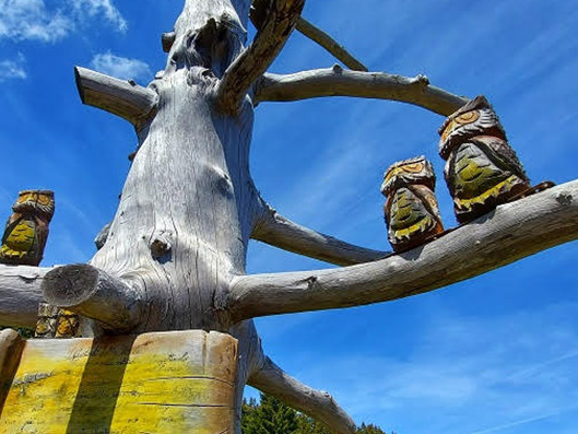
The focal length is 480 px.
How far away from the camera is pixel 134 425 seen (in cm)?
140

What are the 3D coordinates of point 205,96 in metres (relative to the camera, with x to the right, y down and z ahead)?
(-0.45, -0.65, 2.57)

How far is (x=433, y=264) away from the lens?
63.0 inches

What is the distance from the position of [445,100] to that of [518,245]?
2416mm

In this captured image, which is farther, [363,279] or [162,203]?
[162,203]

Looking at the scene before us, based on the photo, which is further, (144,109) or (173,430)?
(144,109)

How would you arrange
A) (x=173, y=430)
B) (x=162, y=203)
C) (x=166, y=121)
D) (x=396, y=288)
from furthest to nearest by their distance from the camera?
(x=166, y=121), (x=162, y=203), (x=396, y=288), (x=173, y=430)

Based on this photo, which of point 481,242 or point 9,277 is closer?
point 481,242

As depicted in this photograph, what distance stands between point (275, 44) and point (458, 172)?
107cm

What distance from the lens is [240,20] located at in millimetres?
3422

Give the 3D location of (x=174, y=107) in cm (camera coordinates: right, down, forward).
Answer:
(-61, -58, 250)

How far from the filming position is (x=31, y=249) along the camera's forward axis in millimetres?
2137

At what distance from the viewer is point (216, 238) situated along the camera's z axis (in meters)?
2.08

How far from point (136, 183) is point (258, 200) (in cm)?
70

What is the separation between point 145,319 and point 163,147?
3.14 ft

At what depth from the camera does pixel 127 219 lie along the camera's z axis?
2092mm

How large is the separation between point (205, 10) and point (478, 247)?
96.8 inches

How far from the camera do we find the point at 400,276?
1.66 m

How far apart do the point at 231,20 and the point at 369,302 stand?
215cm

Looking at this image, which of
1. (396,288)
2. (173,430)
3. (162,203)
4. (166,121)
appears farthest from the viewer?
(166,121)

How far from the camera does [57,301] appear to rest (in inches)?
55.5

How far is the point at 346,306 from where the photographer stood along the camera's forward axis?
1806mm

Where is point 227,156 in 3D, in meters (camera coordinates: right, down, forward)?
(-0.32, -0.31, 2.49)
